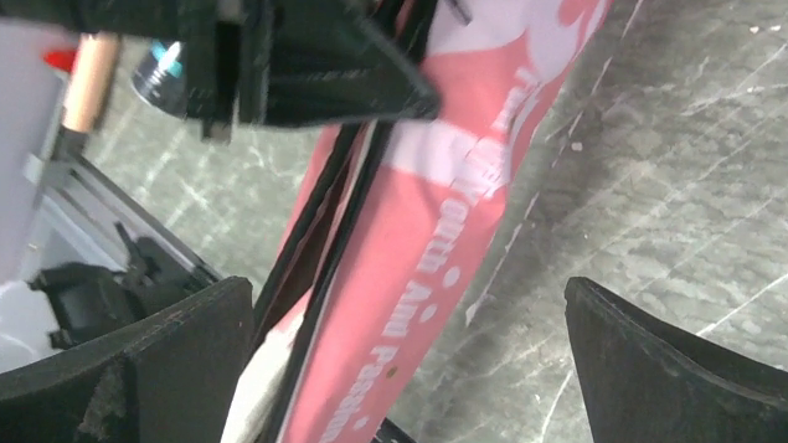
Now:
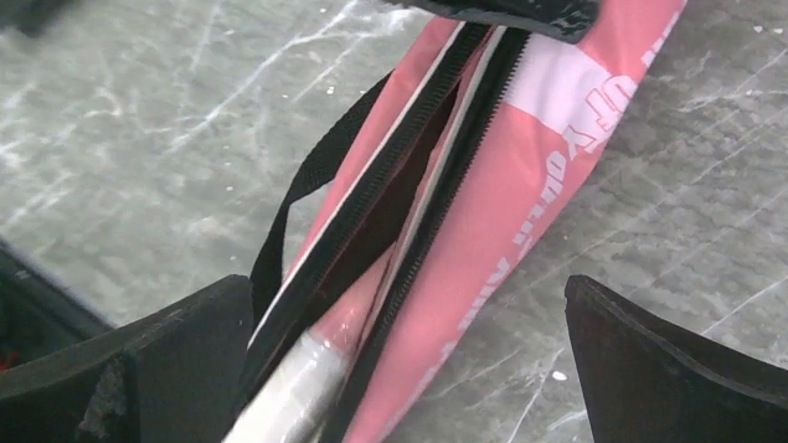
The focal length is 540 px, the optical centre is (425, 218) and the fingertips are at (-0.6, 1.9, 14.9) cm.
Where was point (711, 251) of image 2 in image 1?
[724, 242]
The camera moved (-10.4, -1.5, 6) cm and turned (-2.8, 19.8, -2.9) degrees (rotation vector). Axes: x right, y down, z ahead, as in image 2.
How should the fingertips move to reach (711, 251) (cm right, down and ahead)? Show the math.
Match in image 1: (724, 242)
Lens distortion: small
Corrected for the turn = (724, 242) rotated by (2.8, -19.8, 2.9) degrees = (511, 223)
Shift in x = 511 - 711 = -200 px
Pixels from centre = 511 - 425 = 86 px
Depth = (focal length · move right - pixels from centre · move ahead) / shift = (540 · (-10.4) - 86 · 6) / (-200) = (-5616 - 516) / (-200) = -6132 / (-200) = 30.7 cm
Right of the camera = (x - centre x) · depth / focal length = (711 - 425) · 30.7 / 540 = 16.3 cm
Down from the camera = (y - centre y) · depth / focal length = (251 - 218) · 30.7 / 540 = 1.9 cm
From the fingertips = (right, down, depth) - fingertips = (16.3, 1.9, 30.7) - (-0.6, 1.9, 14.9) = (16.9, 0.0, 15.8) cm
Is that point where the fingertips would close? no
